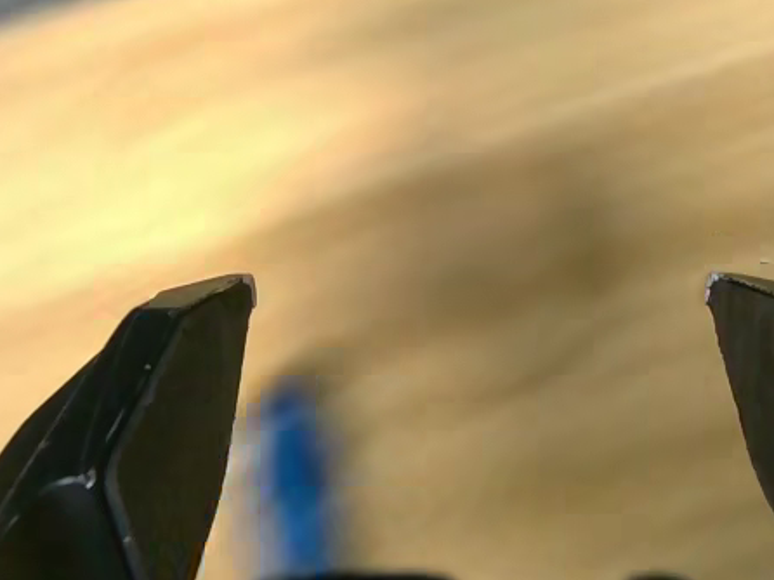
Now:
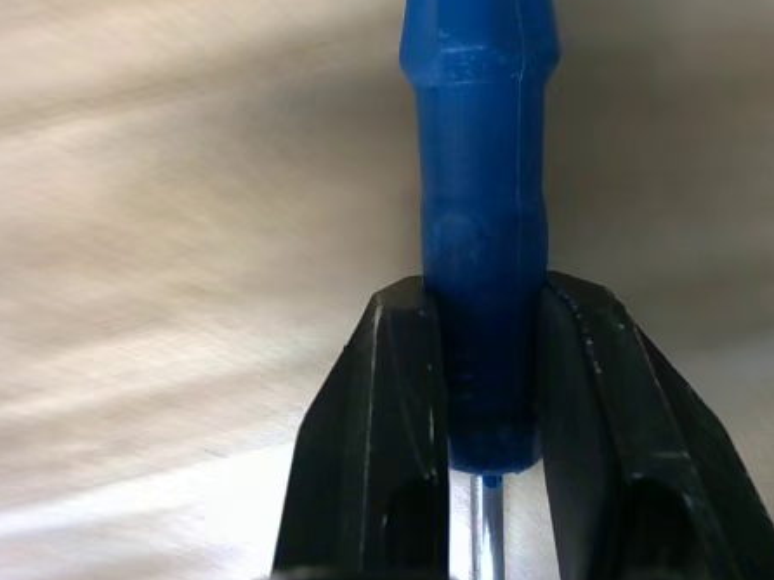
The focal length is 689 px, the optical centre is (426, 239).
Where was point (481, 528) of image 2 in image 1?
out of view
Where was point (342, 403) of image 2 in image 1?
on the gripper
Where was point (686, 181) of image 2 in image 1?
[546, 500]
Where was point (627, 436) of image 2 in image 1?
on the gripper
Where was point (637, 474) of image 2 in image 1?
on the gripper
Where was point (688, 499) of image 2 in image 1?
on the gripper
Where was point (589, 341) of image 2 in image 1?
on the gripper
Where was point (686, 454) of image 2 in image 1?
on the gripper
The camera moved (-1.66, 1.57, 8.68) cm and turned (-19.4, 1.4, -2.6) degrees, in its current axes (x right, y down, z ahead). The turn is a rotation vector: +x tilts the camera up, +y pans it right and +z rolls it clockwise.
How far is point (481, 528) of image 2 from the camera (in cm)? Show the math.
In image 1: out of view, so can't triangulate
Depth by eye ≈ 10.6 cm
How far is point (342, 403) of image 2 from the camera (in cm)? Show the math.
In image 1: it moves with the camera, so can't triangulate
Depth by eye ≈ 7.1 cm
